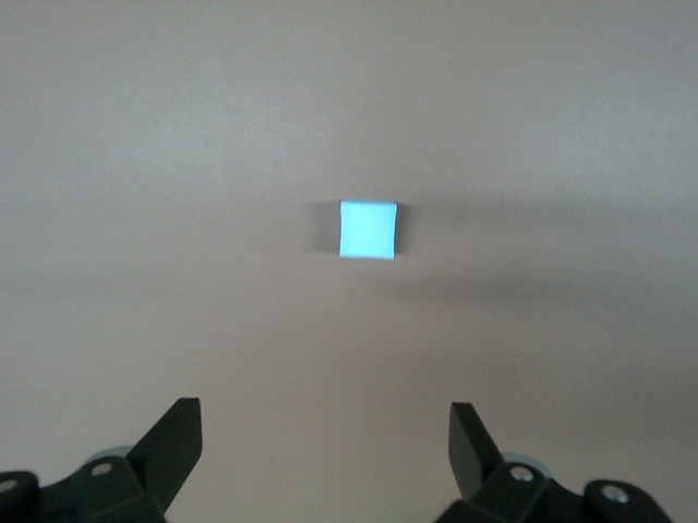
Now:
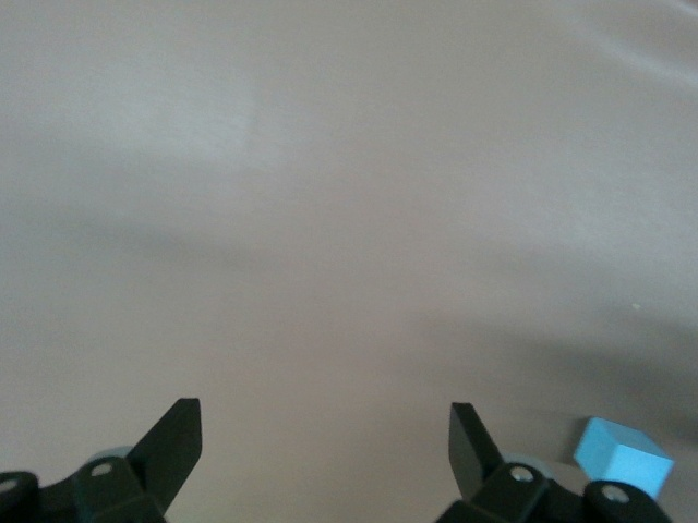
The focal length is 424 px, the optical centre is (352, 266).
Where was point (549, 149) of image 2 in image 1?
out of view
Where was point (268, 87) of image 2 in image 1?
[453, 74]
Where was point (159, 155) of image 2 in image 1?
[353, 162]
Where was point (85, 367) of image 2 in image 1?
[307, 382]
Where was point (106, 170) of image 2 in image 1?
[301, 188]
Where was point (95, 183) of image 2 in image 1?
[292, 203]
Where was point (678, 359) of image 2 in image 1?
out of view
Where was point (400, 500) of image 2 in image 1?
[628, 435]
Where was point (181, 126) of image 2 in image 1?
[371, 130]
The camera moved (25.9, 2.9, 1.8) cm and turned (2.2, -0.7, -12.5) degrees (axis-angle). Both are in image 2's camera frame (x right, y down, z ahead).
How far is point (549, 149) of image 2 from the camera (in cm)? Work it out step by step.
Match in image 1: out of view, so can't triangulate
Depth ≈ 46.1 cm
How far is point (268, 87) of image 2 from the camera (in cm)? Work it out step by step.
Match in image 1: (453, 74)
Lens distortion: small
Without the rotation = (453, 74) rotated by (-2.2, 0.7, 12.5) degrees = (494, 119)
Shift in x = 494 − 268 = 226 px
Pixels from centre = 494 − 352 = 142 px
Depth = (focal length × move right − pixels from centre × move ahead) ÷ shift = (424 × 25.9 − 142 × 1.8) ÷ 226 = (10981.6 − 255.6) ÷ 226 = 10726 ÷ 226 = 47.5 cm
